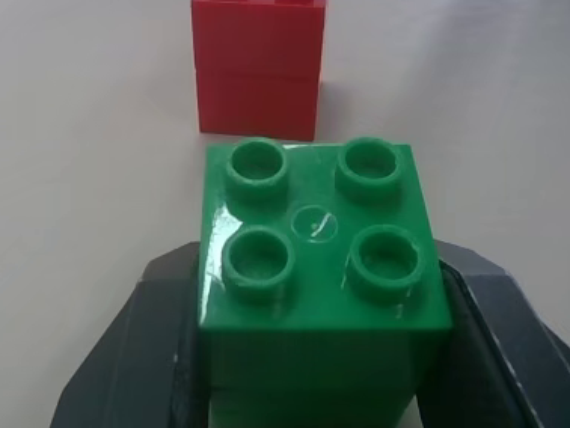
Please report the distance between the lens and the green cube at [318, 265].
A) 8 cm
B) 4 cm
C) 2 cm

A) 8 cm

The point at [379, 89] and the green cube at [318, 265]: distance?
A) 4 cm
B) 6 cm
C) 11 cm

C) 11 cm

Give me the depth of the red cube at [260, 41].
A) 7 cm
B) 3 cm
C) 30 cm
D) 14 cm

D) 14 cm

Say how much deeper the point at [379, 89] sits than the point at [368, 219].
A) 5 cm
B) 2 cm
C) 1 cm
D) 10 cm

D) 10 cm

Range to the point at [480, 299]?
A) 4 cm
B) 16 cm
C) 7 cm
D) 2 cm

C) 7 cm

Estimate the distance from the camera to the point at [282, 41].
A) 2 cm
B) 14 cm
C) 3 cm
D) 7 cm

B) 14 cm

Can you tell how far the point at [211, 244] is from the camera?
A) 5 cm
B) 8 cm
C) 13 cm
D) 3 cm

B) 8 cm

